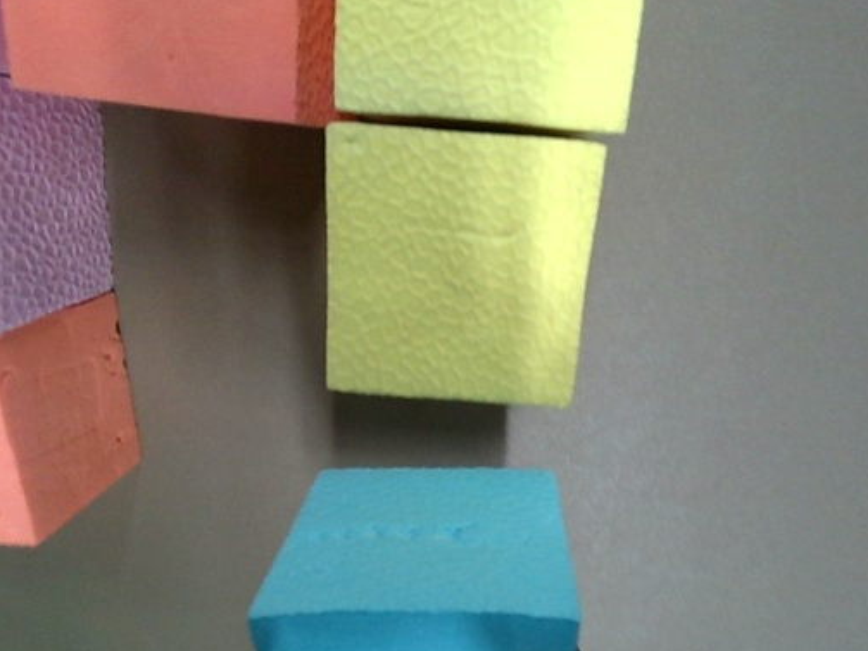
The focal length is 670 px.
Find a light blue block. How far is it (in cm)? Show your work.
Position in the image: (418, 612)
Endpoints: (256, 646), (575, 646)
Size in pixels = 575 − 256 = 319 px
Actual size ≈ 5.8 cm
Distance from the camera = focal length × actual size / size in pixels = 670 × 5.8 / 319 = 12.2 cm
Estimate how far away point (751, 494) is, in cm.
23.2
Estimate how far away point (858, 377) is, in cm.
21.5
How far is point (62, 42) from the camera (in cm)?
13.8
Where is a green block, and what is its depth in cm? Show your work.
Position in the image: (459, 232)
Endpoints: (447, 398), (467, 134)
Size in pixels = √((467 − 447)² + (398 − 134)²) = 265 px
Actual size ≈ 5.9 cm
Distance from the camera = focal length × actual size / size in pixels = 670 × 5.9 / 265 = 14.9 cm
